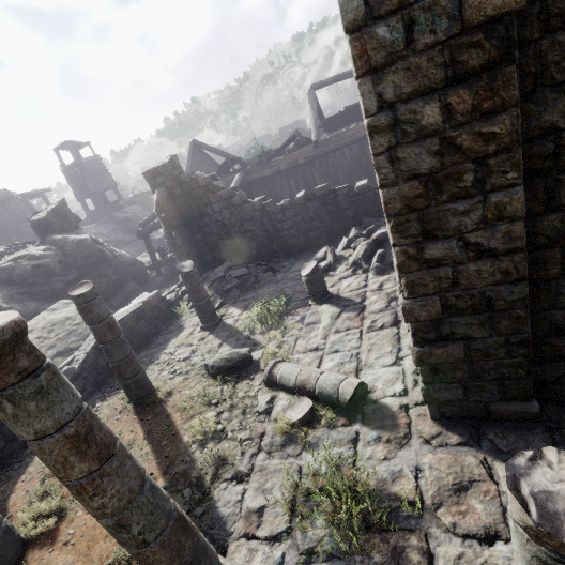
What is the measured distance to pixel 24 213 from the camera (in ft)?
110

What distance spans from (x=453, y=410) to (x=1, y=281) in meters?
19.7

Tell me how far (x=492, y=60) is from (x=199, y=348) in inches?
360

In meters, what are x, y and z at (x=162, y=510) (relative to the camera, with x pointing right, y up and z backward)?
(-1.19, -2.24, -3.31)

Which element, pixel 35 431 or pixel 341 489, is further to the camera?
pixel 341 489

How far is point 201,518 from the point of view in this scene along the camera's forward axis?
196 inches

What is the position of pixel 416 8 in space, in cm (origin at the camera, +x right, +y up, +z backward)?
(113, 232, -295)

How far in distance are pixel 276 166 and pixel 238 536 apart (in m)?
18.3

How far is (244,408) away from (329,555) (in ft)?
10.4

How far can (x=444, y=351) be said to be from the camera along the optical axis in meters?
4.52

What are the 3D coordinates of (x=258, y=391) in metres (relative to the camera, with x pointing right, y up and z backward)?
(-0.53, -2.32, -7.30)

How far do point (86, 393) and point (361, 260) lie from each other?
9.00 m

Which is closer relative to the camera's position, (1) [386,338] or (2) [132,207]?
(1) [386,338]

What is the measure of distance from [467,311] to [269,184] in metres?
17.6

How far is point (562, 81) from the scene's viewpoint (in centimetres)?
325

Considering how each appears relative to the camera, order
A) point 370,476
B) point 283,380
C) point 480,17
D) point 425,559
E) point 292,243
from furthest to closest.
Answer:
1. point 292,243
2. point 283,380
3. point 370,476
4. point 425,559
5. point 480,17

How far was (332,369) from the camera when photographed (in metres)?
7.01

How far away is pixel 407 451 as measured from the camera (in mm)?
4902

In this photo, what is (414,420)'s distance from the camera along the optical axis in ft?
17.5

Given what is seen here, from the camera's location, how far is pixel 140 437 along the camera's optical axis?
22.7 feet

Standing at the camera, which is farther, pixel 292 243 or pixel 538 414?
pixel 292 243

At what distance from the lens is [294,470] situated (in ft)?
17.1

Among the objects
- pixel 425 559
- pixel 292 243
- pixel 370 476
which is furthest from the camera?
pixel 292 243
